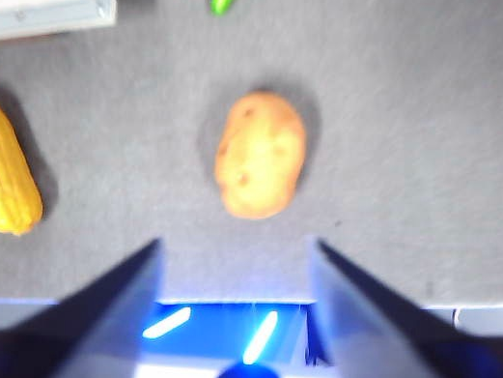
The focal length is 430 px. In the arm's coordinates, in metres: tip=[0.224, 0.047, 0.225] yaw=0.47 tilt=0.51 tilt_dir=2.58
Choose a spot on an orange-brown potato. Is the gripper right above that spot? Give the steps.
Orange-brown potato: at (259, 155)
Spot straight below the gripper: (316, 214)
Offset right in the image ≈ -0.032 m
Offset up in the image ≈ 0.042 m
Image right, in the arm's axes = (cos(yaw), sin(yaw)) = (cos(0.47), sin(0.47)) = (0.892, 0.453)
Image up, in the arm's axes = (-sin(yaw), cos(yaw)) = (-0.453, 0.892)
Move = offset right · image right + offset up · image up = -0.032 · (0.892, 0.453) + 0.042 · (-0.453, 0.892) = (-0.048, 0.023) m
Goal = tip + move = (0.224, 0.047) + (-0.048, 0.023) = (0.176, 0.070) m
Length of the move = √((-0.048)² + 0.023²) = 0.053 m
Lined up (within 0.02 m)? 0.053 ≥ 0.02, so no
